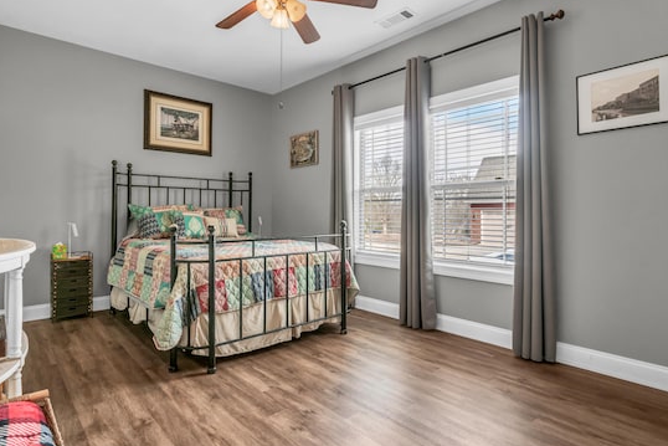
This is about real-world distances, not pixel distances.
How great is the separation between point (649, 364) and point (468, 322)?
1166 millimetres

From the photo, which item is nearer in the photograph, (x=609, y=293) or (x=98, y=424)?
(x=98, y=424)

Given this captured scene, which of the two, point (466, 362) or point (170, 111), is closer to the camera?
point (466, 362)

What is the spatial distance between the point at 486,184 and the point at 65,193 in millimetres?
3967

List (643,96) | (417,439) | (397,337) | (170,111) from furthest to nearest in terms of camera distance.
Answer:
(170,111) > (397,337) > (643,96) > (417,439)

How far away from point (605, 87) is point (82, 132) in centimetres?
452

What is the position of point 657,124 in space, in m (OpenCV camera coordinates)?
(1.92, -0.59, 2.35)

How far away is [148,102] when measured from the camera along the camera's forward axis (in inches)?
167

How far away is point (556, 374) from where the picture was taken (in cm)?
258

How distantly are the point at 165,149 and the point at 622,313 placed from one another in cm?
444

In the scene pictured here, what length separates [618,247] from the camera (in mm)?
2528

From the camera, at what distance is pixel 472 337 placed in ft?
10.7

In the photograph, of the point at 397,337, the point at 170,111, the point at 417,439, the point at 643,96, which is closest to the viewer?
the point at 417,439

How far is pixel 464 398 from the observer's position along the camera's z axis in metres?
2.24

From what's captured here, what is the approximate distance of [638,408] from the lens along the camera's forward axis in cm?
216

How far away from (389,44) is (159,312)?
318 cm

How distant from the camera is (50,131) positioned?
365 centimetres

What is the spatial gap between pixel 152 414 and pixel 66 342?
5.10 feet

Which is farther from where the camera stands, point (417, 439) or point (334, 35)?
point (334, 35)

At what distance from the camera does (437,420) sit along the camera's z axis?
6.58 feet

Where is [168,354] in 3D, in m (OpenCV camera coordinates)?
(-1.22, 0.96, 2.85)

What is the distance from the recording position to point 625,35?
2.45m

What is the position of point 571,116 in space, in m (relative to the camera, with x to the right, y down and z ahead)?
(1.63, -0.74, 2.69)
